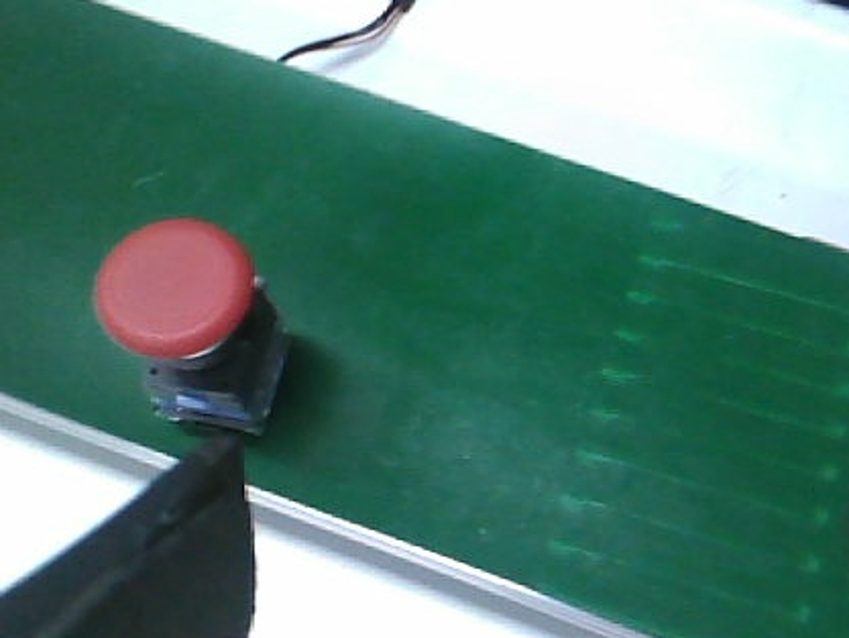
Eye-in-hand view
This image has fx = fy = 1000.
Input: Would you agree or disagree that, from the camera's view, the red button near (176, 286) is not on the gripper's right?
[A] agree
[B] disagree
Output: A
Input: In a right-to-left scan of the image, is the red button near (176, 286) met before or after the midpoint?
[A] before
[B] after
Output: B
